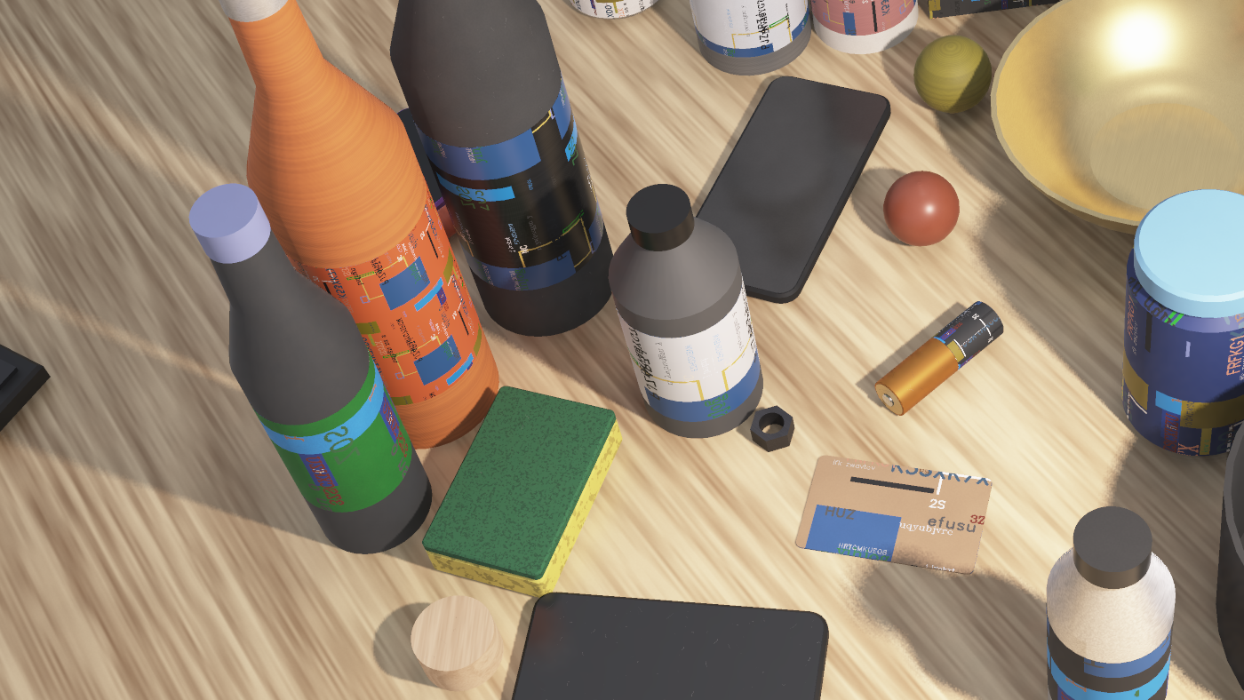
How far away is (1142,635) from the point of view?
774 millimetres

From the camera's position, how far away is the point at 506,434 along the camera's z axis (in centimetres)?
97.9

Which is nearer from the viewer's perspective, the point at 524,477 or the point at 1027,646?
the point at 1027,646

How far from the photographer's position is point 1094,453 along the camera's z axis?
37.04 inches

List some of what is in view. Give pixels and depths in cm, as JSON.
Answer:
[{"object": "battery", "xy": [939, 358], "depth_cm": 96.7}, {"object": "bottle", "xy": [312, 382], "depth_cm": 87.2}]

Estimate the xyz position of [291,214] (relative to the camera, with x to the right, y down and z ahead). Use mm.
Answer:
(-148, -61, 872)

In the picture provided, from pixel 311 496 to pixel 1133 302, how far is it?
0.398 m

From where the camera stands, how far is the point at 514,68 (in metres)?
0.901

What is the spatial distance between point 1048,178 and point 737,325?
0.204 meters

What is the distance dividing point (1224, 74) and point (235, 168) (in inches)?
22.47

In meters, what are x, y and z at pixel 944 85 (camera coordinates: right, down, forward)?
(0.175, -0.144, 1.060)

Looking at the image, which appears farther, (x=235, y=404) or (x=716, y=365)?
(x=235, y=404)

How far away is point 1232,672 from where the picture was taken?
86.1 centimetres

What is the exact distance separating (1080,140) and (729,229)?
196mm

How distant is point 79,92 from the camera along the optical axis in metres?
1.233

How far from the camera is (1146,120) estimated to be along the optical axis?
105.6 centimetres

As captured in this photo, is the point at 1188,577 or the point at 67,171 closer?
the point at 1188,577

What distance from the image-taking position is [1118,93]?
106.8cm
